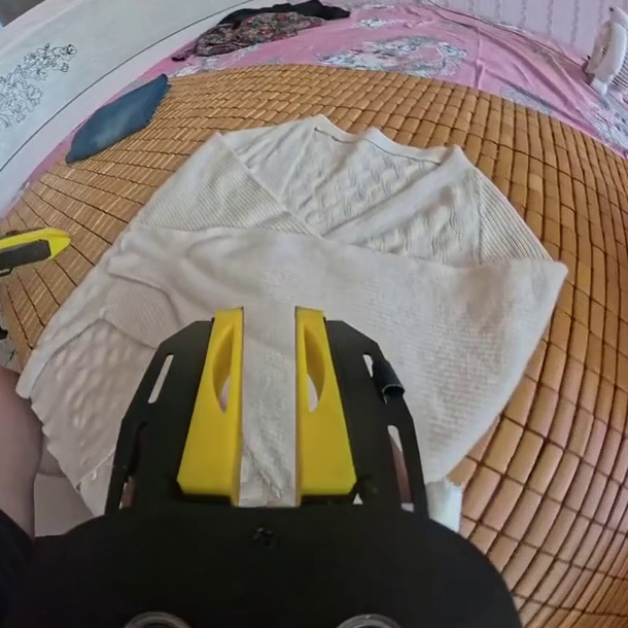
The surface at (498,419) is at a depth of 7 in.
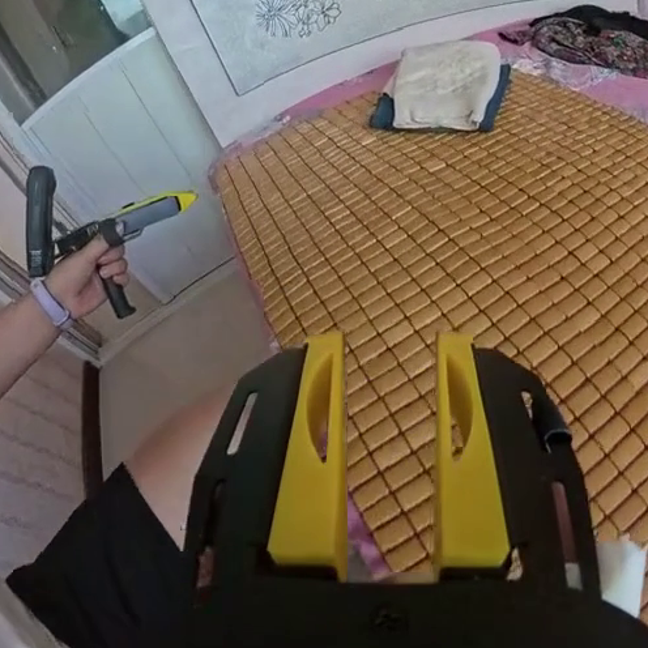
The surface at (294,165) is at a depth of 29 in.
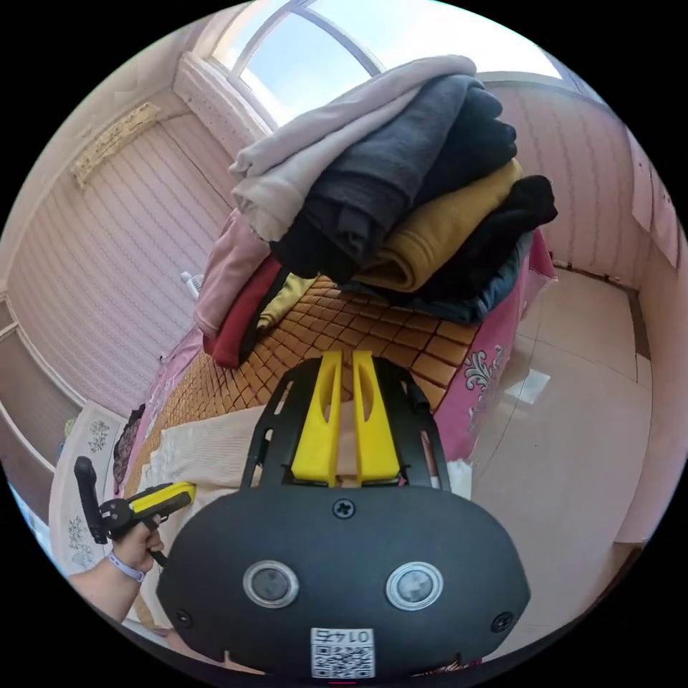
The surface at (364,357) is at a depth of 4 in.
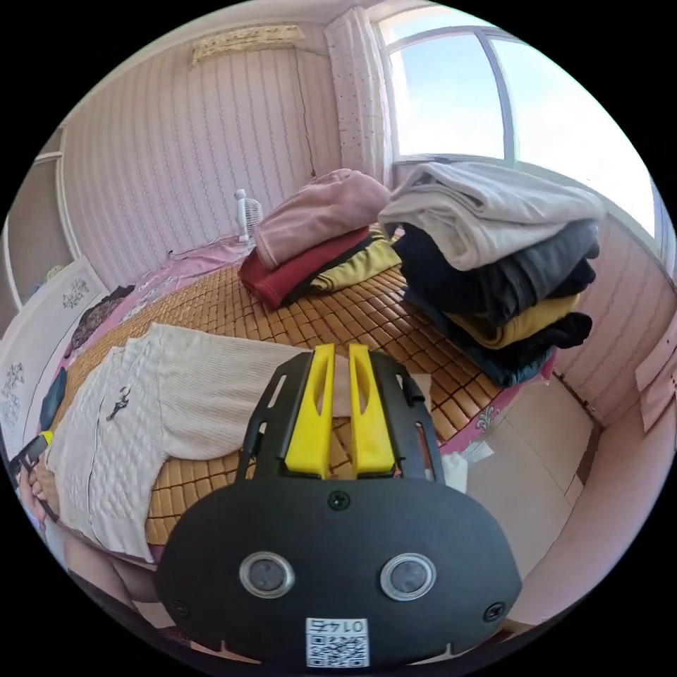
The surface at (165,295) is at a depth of 24 in.
